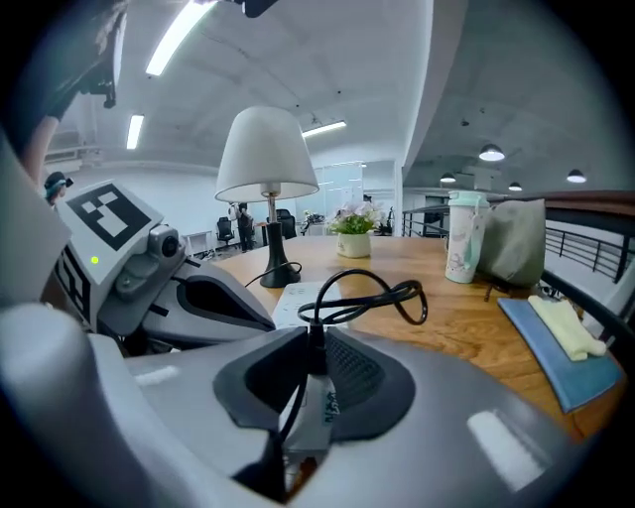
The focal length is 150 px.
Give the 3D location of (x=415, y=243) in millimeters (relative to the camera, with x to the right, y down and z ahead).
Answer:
(447, -47, 614)

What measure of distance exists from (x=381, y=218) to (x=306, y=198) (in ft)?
13.776

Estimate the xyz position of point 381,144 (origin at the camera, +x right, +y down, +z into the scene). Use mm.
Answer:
(1666, -2862, 3225)

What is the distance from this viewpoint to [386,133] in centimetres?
303.8

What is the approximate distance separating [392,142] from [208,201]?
573.4cm

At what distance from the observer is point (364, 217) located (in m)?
0.442

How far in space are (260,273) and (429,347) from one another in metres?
0.404

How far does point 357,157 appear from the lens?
3.583 meters

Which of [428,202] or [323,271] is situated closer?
[323,271]

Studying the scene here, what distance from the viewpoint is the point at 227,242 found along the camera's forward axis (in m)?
4.666

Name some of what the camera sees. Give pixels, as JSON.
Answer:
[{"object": "black cable", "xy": [373, 297]}, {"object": "white plug", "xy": [316, 407]}]

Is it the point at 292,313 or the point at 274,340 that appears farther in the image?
the point at 292,313

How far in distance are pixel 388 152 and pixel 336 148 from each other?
1.411 metres

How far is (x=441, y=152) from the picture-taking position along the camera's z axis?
10.698 feet

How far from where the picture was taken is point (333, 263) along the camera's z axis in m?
0.443

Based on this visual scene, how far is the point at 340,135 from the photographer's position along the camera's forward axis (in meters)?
3.461

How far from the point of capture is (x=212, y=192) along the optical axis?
423.9 centimetres

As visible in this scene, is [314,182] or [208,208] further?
[208,208]
